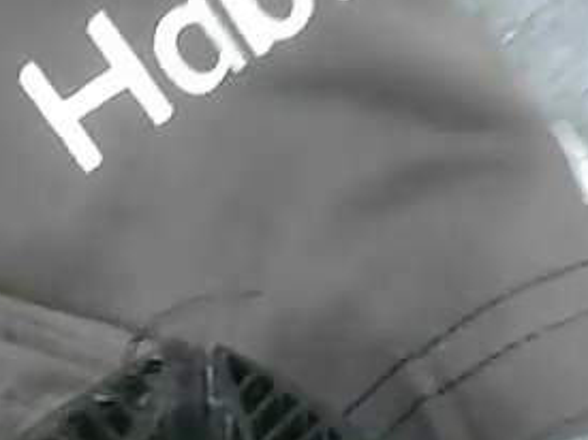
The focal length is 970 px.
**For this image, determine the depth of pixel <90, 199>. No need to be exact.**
Around 154 millimeters.

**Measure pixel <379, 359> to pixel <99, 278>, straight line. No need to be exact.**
Around 47 millimeters.

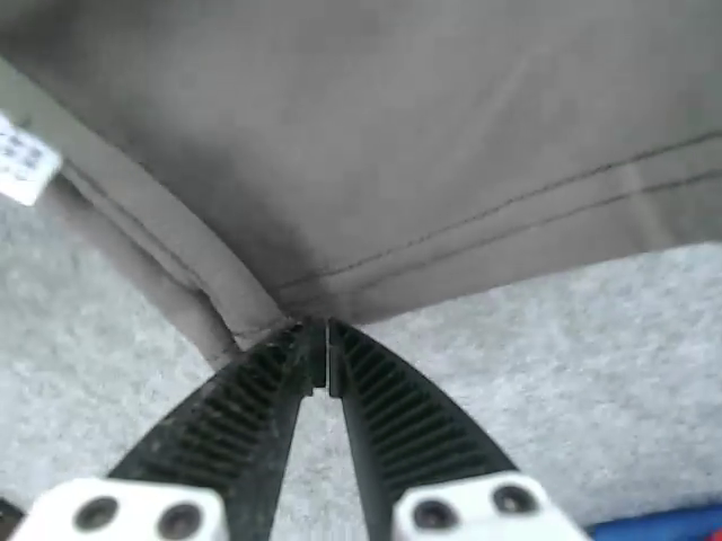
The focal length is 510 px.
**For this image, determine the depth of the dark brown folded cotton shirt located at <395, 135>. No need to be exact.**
Around 124 millimeters.

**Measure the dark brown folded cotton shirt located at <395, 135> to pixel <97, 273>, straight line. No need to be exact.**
Around 103 millimeters.

